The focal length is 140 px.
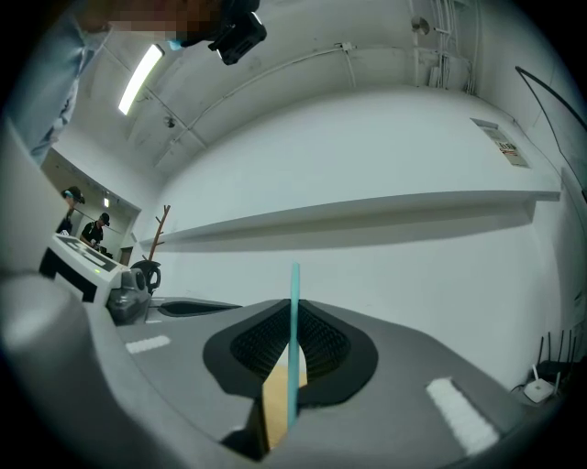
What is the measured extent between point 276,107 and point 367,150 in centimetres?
154.1

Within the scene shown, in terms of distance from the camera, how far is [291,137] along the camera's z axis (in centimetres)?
93.3

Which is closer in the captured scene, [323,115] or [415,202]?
[415,202]

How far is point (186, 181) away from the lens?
153.0 centimetres

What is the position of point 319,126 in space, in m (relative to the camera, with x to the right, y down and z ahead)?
(0.182, -0.781, 0.871)

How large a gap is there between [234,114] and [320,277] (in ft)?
7.320

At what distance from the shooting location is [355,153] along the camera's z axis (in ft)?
2.096

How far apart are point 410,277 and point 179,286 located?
1622 millimetres

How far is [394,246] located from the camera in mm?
534

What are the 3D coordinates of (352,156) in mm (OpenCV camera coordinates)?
(299, -396, 636)

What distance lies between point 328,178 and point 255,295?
0.710m

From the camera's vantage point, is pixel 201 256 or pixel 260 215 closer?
pixel 260 215

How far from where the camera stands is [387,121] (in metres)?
0.663

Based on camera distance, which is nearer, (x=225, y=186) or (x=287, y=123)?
(x=225, y=186)

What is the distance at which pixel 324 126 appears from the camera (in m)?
0.853

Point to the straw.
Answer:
(293, 327)

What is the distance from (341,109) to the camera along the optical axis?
35.38 inches

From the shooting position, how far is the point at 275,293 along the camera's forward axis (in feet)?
2.146
